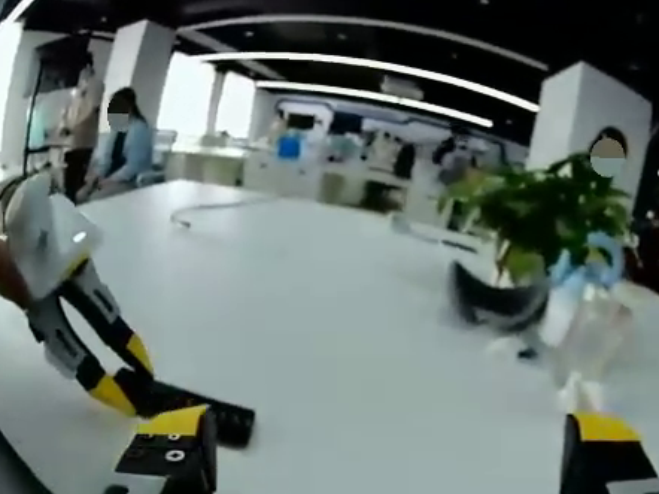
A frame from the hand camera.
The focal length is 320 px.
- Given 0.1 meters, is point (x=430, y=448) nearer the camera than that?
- no
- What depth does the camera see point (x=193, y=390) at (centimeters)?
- Estimated at 26.7 centimeters.
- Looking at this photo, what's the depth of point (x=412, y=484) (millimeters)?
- The depth is 194 millimeters.
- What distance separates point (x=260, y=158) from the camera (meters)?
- The camera is 2.898 meters from point (x=260, y=158).
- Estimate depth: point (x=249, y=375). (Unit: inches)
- Roughly 12.0 inches.
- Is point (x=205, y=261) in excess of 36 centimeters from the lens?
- yes
